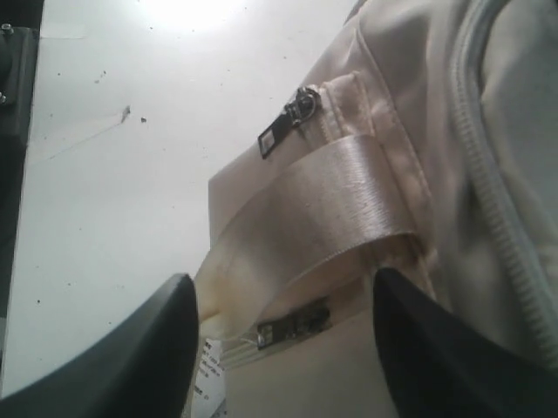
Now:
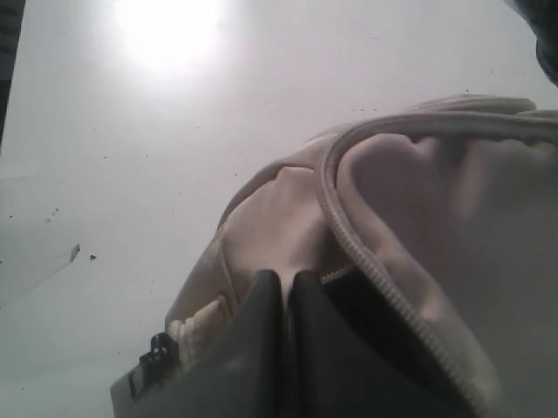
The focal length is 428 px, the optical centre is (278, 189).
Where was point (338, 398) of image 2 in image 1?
on the gripper
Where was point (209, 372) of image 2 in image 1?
on the gripper
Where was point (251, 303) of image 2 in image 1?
on the gripper
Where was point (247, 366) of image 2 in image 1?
on the gripper
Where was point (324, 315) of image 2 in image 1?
on the gripper
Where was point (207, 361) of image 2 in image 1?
on the gripper
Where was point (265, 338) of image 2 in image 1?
on the gripper
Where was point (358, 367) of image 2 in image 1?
on the gripper
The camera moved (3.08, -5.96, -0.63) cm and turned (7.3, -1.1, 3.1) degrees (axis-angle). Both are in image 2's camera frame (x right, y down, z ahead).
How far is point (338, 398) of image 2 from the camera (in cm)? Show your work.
Match in image 1: it moves with the camera, so can't triangulate
Depth: about 6.3 cm
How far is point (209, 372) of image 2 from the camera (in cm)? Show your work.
Match in image 1: it moves with the camera, so can't triangulate
Depth: about 7.2 cm
